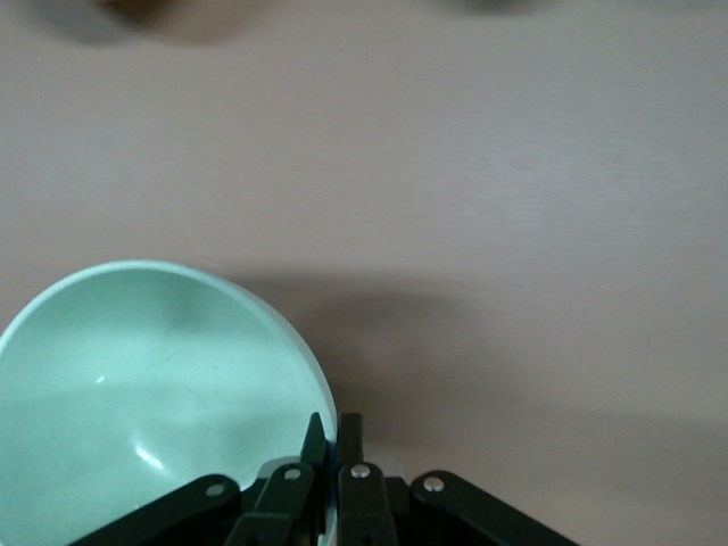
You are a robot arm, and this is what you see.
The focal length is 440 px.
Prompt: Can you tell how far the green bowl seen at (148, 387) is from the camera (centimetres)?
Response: Around 18.7 centimetres

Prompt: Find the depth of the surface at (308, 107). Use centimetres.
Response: Around 23.7 centimetres

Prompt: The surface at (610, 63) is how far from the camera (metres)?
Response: Around 0.214 metres

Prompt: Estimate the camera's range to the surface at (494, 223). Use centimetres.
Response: Around 22.8 centimetres

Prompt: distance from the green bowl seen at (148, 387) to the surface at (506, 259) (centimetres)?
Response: Around 18.0 centimetres

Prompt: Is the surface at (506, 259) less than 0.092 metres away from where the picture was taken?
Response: No

